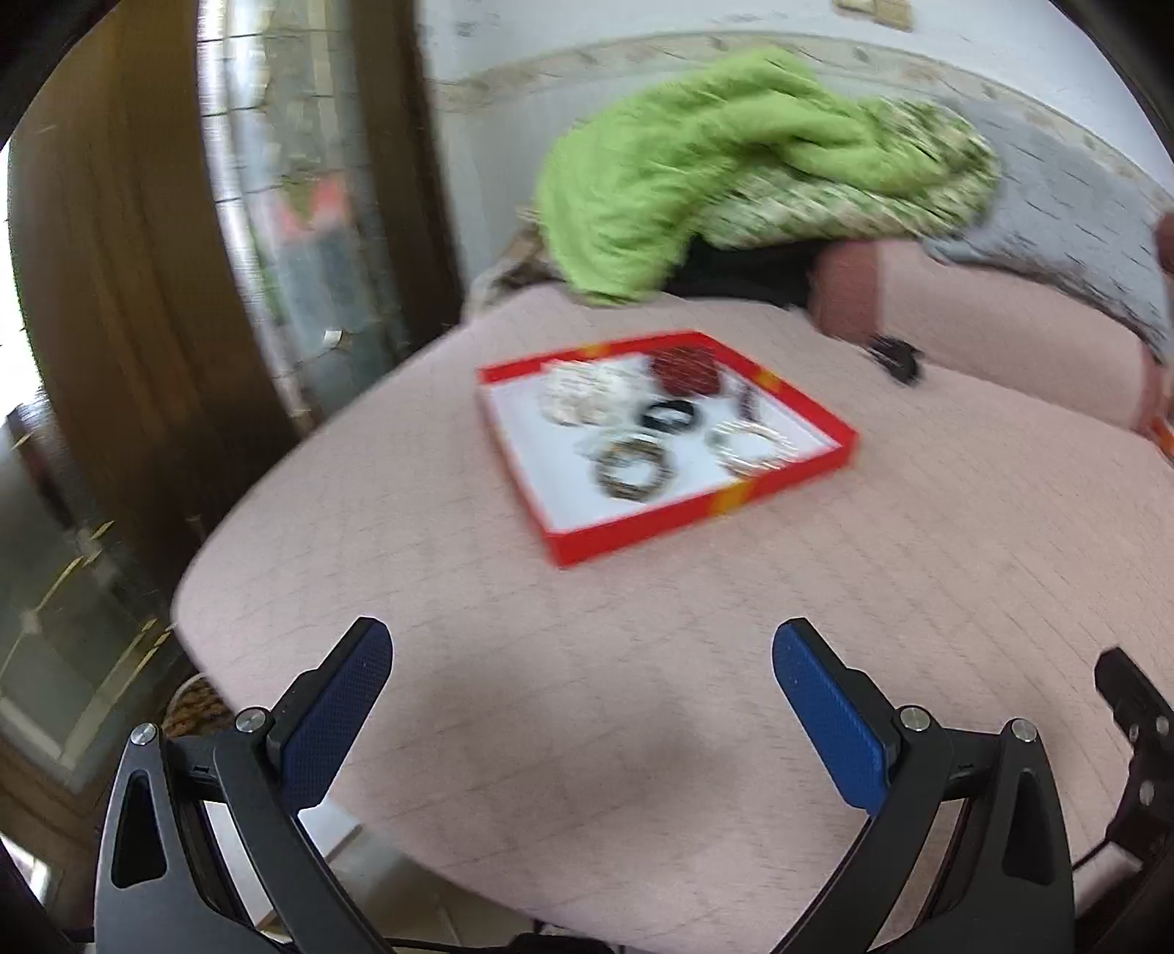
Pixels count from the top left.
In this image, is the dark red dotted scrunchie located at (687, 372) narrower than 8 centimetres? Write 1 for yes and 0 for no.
1
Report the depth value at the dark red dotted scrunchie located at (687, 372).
40.7 centimetres
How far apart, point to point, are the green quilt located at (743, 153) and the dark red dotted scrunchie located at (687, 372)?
50.8 centimetres
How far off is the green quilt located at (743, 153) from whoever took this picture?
56.3 centimetres
